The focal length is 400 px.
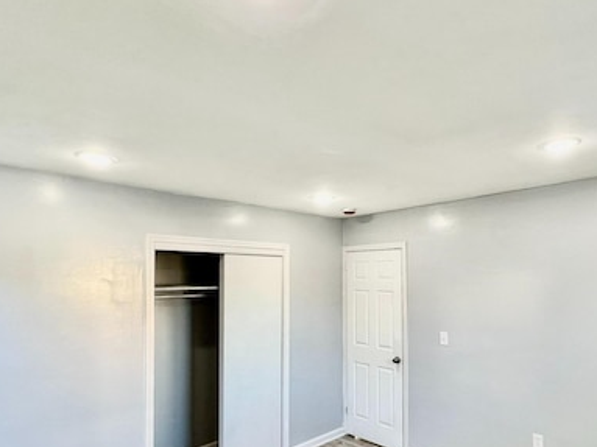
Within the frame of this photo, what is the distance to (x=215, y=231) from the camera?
140 inches

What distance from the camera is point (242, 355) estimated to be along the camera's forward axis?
3.59 metres

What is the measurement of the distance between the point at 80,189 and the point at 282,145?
1544mm

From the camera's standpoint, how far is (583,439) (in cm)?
240

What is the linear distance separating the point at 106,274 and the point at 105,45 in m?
1.97

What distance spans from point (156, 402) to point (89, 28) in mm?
3373

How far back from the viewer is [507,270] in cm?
299

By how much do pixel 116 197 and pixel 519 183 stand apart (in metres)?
2.87

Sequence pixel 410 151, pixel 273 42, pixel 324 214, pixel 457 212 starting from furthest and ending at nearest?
pixel 324 214 > pixel 457 212 > pixel 410 151 > pixel 273 42

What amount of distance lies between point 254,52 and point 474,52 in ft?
2.20

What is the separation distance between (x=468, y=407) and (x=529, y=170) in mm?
2005

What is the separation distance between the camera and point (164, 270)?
4.00 m

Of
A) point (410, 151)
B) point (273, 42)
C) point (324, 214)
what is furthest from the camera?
point (324, 214)

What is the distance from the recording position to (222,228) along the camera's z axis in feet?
11.8

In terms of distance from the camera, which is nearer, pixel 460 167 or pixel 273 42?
pixel 273 42

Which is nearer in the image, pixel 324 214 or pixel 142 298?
pixel 142 298

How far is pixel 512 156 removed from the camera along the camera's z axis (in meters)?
2.20

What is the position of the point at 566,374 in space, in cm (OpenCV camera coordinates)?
(193, 109, 254)

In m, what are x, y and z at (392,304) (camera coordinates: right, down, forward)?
(0.95, 0.82, 3.84)

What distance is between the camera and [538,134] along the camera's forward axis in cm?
186

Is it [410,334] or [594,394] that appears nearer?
[594,394]

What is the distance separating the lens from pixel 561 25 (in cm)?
108

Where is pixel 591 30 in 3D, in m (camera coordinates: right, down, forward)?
(0.83, -0.54, 1.09)
